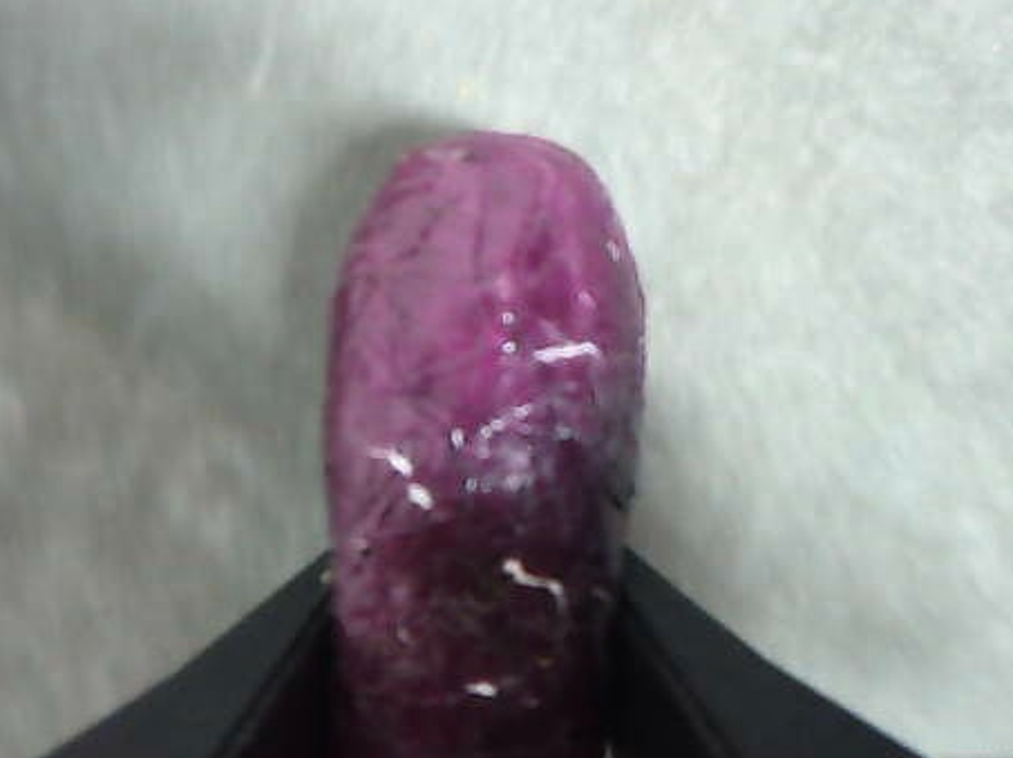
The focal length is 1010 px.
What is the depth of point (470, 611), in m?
0.099
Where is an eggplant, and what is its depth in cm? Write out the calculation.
Location: (484, 504)
Edges: (329, 518), (620, 518)
Apparent span = 620 - 329 = 291 px
Physical span ≈ 3.0 cm
Depth = focal length * physical span / apparent span = 1010 * 3.0 / 291 = 10.4 cm
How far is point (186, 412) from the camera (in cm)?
15.4
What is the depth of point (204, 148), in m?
0.158
